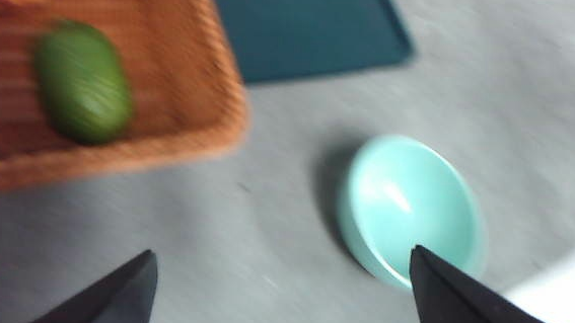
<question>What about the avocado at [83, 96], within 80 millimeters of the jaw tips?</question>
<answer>Nope.</answer>
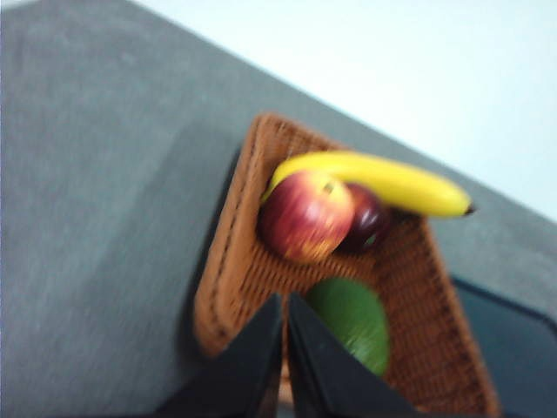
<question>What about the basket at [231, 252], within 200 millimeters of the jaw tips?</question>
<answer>Yep.</answer>
